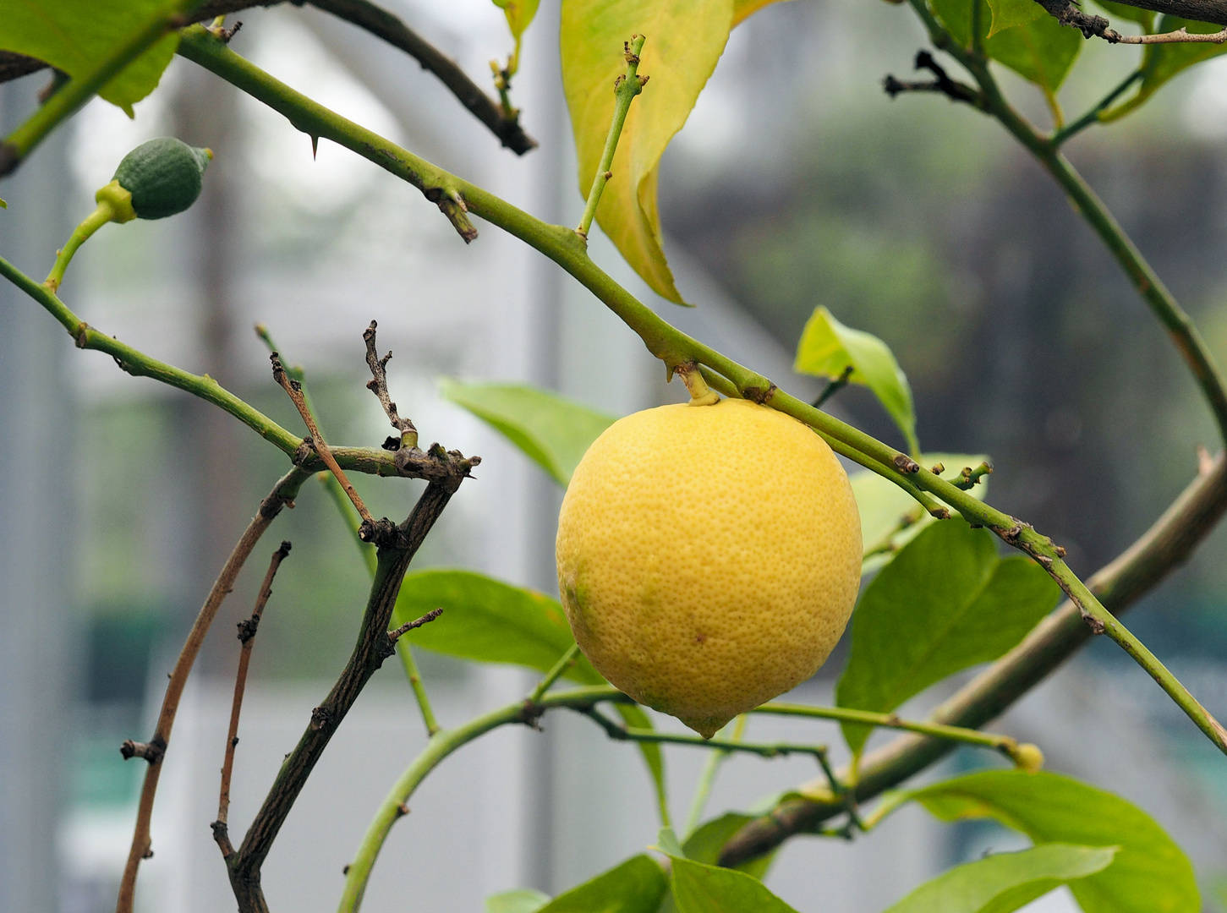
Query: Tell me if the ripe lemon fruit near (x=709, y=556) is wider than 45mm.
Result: yes
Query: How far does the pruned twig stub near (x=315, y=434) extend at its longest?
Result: 43mm
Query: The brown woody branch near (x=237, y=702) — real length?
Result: 74mm
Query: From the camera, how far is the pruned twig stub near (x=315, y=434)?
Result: 312mm
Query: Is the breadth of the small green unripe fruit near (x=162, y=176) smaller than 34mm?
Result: yes
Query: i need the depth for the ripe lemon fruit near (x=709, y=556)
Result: 312mm
